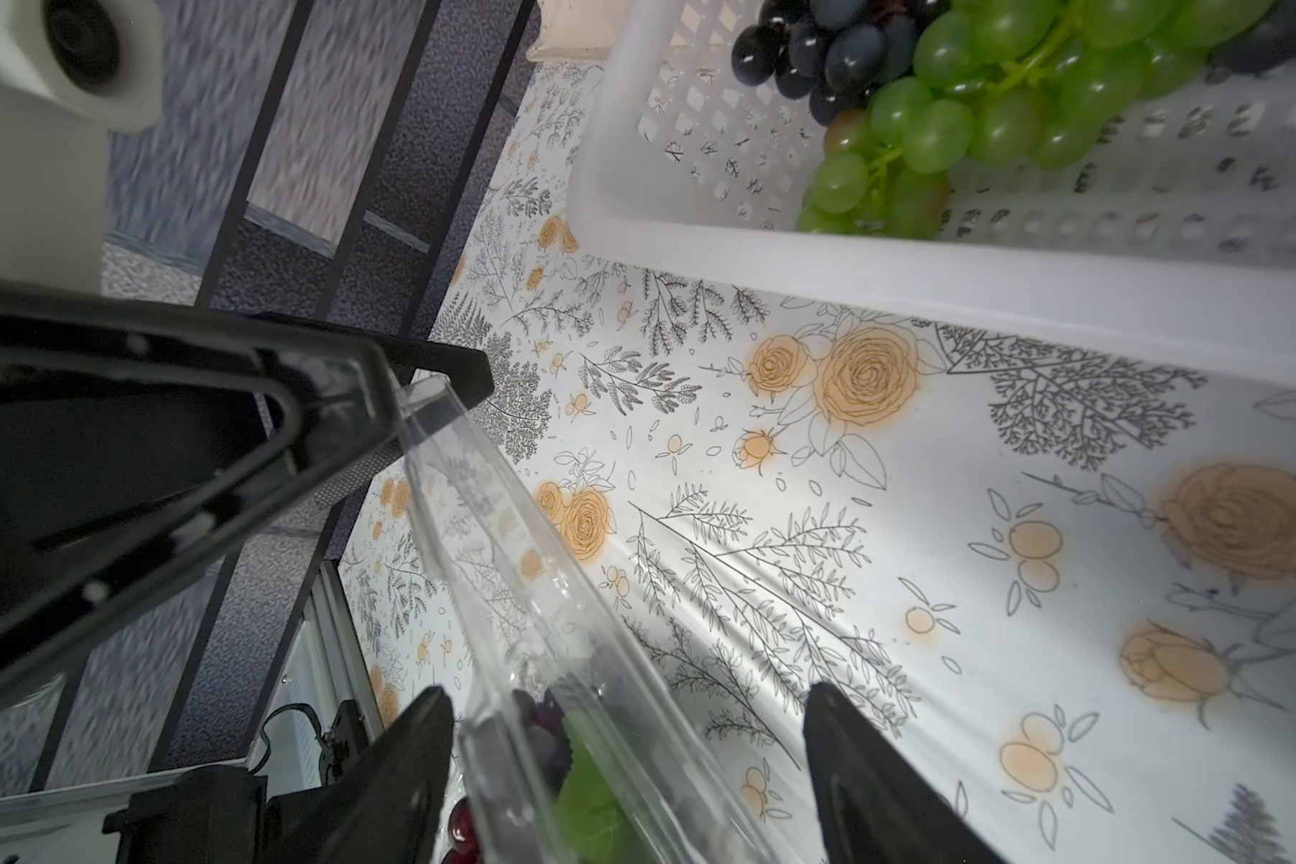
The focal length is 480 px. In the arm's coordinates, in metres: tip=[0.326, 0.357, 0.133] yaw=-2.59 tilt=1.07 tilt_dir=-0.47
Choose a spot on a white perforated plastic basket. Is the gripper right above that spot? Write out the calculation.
White perforated plastic basket: at (670, 190)
Spot straight below the gripper: (849, 683)
Gap right in the picture ≈ -0.015 m
Gap up in the picture ≈ 0.171 m
Picture right, in the arm's axes = (cos(yaw), sin(yaw)) = (cos(-2.59), sin(-2.59)) = (-0.852, -0.524)
Picture up, in the arm's axes = (-sin(yaw), cos(yaw)) = (0.524, -0.852)
Move = gap right × picture right + gap up × picture up = -0.015 × (-0.852, -0.524) + 0.171 × (0.524, -0.852) = (0.102, -0.138) m
Goal = tip + move = (0.326, 0.357) + (0.102, -0.138) = (0.428, 0.219) m
Length of the move = √(0.102² + (-0.138)²) = 0.172 m
Lined up (within 0.02 m)? 0.172 ≥ 0.02, so no
